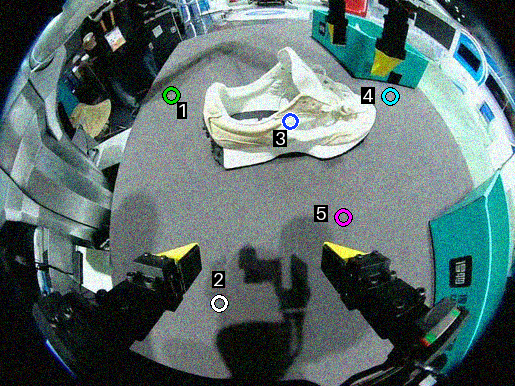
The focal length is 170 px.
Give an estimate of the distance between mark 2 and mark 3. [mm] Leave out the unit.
254

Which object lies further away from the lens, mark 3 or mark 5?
mark 5

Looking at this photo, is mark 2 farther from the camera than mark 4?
No

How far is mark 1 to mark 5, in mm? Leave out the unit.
487

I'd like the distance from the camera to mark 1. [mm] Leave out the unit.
371

